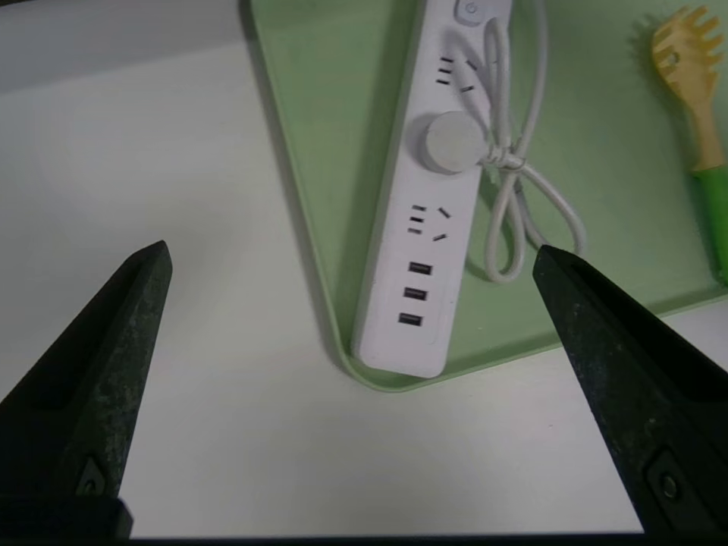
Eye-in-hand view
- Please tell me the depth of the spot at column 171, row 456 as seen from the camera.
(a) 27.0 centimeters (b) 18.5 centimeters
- (a) 27.0 centimeters
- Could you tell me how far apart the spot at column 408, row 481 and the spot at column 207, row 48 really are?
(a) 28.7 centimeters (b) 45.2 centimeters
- (a) 28.7 centimeters
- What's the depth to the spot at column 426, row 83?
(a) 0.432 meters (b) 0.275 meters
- (b) 0.275 meters
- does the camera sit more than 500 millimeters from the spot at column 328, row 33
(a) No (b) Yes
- (a) No
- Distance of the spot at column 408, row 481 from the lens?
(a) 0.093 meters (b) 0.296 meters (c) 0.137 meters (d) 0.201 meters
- (b) 0.296 meters
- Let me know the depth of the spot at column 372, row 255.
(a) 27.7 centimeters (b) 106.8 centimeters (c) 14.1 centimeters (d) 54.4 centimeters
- (a) 27.7 centimeters
